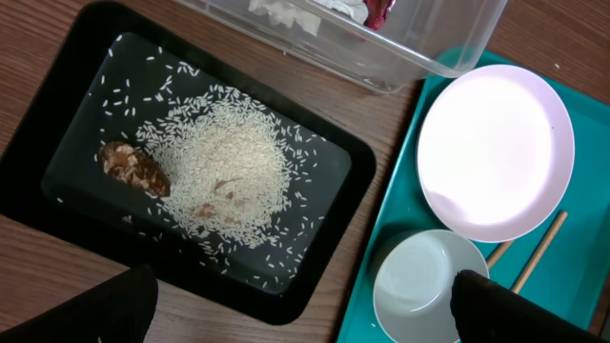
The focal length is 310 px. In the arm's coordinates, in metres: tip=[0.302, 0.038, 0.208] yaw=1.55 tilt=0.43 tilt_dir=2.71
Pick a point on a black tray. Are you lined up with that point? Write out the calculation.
Black tray: at (50, 170)
Where the gripper would land: (266, 193)
Gap right in the image ~ -0.189 m
Gap up in the image ~ 0.023 m
Image right, in the arm's axes = (cos(yaw), sin(yaw)) = (cos(1.55), sin(1.55)) = (0.021, 1.000)
Image up, in the arm's axes = (-sin(yaw), cos(yaw)) = (-1.000, 0.021)
Move = gap right * image right + gap up * image up = -0.189 * (0.021, 1.000) + 0.023 * (-1.000, 0.021) = (-0.027, -0.189) m
Goal = tip + move = (0.302, 0.038) + (-0.027, -0.189) = (0.275, -0.151) m
Distance to move = sqrt((-0.027)**2 + (-0.189)**2) = 0.191 m
Lined up (within 0.02 m)? 0.191 >= 0.02, so no
